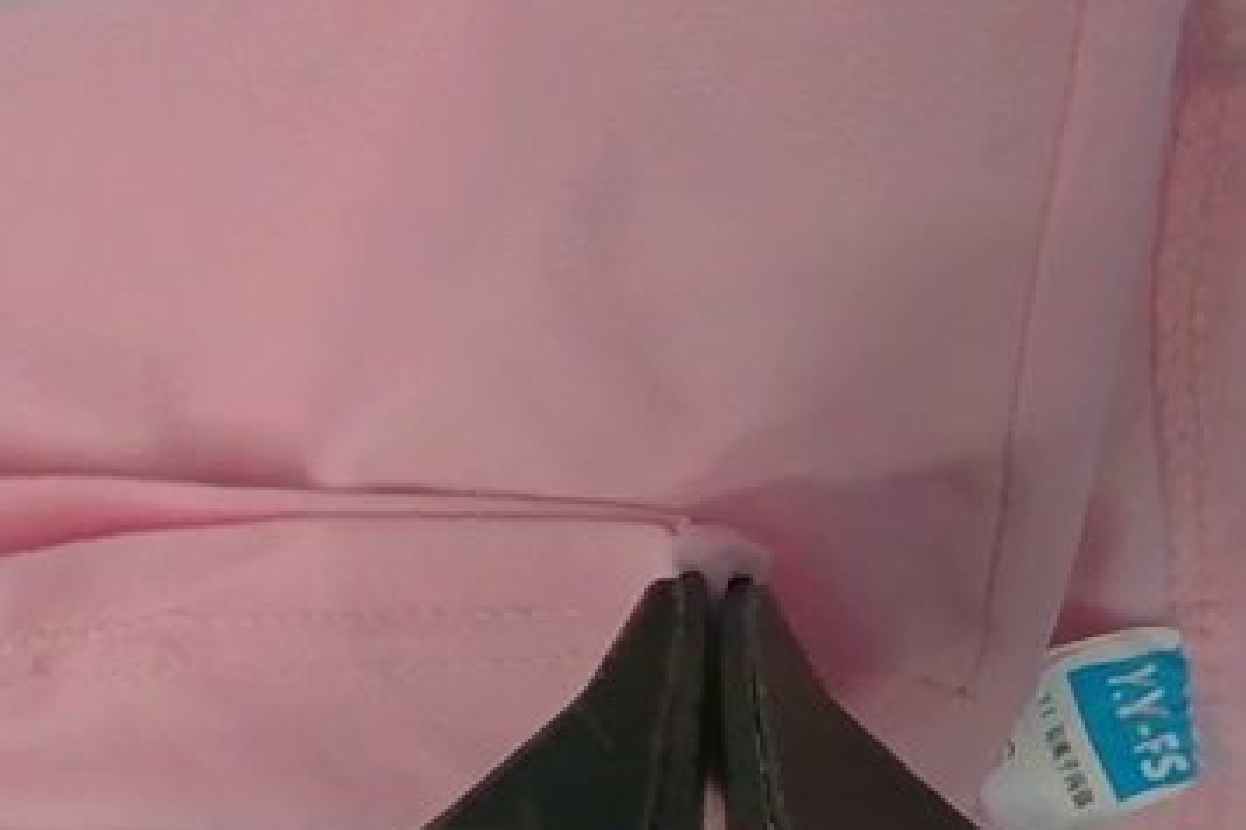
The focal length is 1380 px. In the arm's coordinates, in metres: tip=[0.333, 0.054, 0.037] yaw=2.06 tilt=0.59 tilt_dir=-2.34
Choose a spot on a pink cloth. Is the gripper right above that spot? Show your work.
Pink cloth: at (222, 358)
Going straight down, the gripper lands at: (752, 542)
Error right in the picture ≈ -0.071 m
Error up in the picture ≈ 0.018 m
Picture right, in the arm's axes = (cos(yaw), sin(yaw)) = (cos(2.06), sin(2.06)) = (-0.470, 0.883)
Picture up, in the arm's axes = (-sin(yaw), cos(yaw)) = (-0.883, -0.470)
Move = error right × picture right + error up × picture up = -0.071 × (-0.470, 0.883) + 0.018 × (-0.883, -0.470) = (0.017, -0.071) m
Goal = tip + move = (0.333, 0.054) + (0.017, -0.071) = (0.350, -0.017) m
Distance to move = √(0.017² + (-0.071)²) = 0.073 m
Lined up (within 0.02 m)? 0.073 ≥ 0.02, so no
